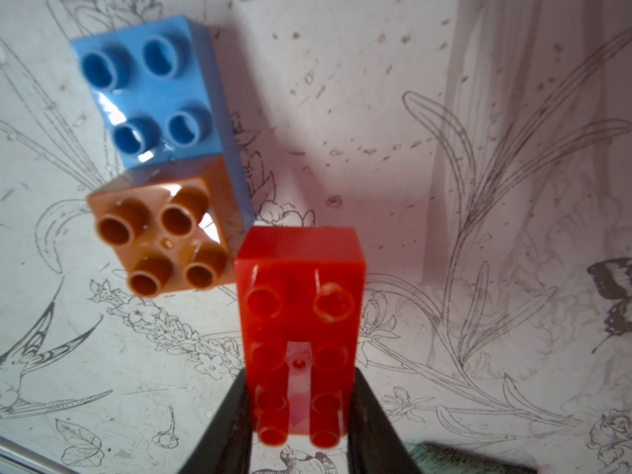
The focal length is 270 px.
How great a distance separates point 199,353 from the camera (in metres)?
0.149

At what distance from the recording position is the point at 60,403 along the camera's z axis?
16.5cm

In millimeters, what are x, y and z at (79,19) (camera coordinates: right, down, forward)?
(-72, -62, 75)

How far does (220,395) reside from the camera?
0.553 ft

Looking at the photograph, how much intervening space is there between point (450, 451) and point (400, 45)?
259 mm

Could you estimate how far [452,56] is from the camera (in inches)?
3.46

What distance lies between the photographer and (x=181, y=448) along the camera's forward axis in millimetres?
197

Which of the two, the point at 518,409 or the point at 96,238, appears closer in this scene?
the point at 96,238

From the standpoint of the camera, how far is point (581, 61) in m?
0.092

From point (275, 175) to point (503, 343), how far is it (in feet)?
0.504

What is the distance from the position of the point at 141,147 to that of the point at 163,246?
2.7 centimetres

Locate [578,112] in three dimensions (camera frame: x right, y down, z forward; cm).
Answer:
(9.2, -4.1, 9.9)

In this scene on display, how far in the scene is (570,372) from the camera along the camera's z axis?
17.4cm

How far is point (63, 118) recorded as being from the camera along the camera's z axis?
0.087 metres

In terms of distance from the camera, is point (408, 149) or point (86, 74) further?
point (408, 149)

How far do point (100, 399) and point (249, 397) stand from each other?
0.158m

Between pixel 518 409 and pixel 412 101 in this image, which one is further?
pixel 518 409
